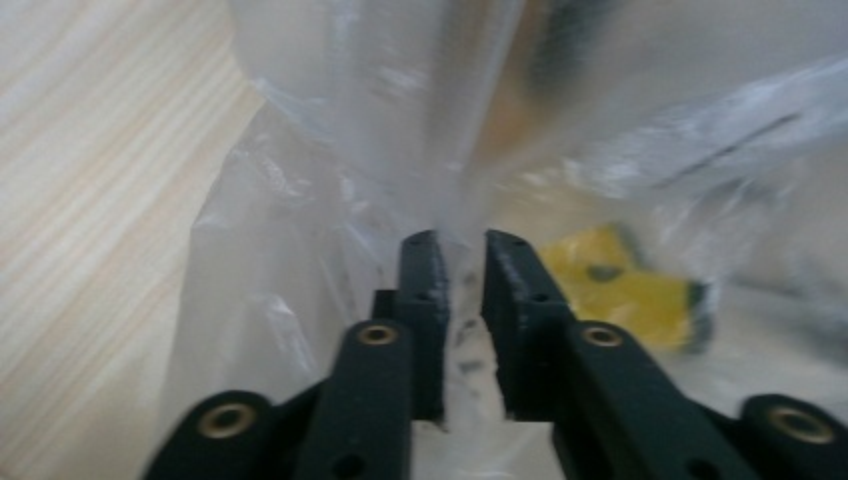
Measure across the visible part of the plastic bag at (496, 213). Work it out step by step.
Actual span ~ 24.8 cm
Edge pixels: (203, 213), (809, 213)
Apparent span = 809 - 203 = 606 px
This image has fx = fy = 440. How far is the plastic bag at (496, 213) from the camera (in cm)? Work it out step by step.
Distance = focal length * actual span / apparent span = 440 * 24.8 / 606 = 18.0 cm
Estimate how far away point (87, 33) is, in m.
0.18
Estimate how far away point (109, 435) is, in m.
0.14
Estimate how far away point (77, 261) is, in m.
0.15
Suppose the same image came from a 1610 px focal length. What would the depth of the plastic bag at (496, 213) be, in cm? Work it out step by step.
Distance = focal length * actual span / apparent span = 1610 * 24.8 / 606 = 65.9 cm
